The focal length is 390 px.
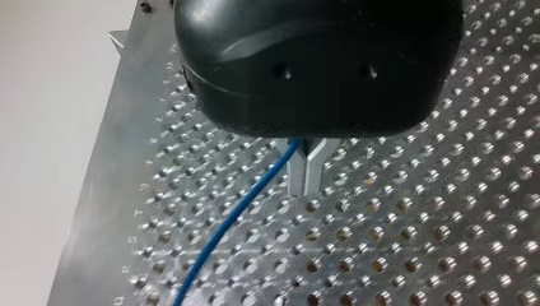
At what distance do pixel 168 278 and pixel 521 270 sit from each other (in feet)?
0.704

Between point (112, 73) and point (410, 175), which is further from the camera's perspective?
point (112, 73)

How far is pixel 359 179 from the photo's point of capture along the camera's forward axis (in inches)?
10.57

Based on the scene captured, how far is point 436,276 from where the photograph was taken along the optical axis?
9.13 inches

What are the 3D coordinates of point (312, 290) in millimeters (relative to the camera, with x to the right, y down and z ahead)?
(24, 78, 236)

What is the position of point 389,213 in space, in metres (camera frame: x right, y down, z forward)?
(0.076, 0.034, 0.254)

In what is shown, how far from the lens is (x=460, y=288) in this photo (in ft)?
0.745

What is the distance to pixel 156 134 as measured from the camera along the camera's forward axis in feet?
1.016

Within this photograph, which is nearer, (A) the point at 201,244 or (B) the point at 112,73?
(A) the point at 201,244

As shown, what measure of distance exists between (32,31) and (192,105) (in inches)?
8.91

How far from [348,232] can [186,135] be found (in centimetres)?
14.5

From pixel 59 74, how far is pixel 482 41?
1.239 feet

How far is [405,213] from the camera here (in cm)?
25.3

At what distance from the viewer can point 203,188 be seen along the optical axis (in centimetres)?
28.1

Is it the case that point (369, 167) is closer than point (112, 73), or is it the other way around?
point (369, 167)

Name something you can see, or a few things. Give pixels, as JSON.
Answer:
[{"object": "blue cable", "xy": [226, 226]}]

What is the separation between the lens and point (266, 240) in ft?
0.835

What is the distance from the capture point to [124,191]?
28.7cm
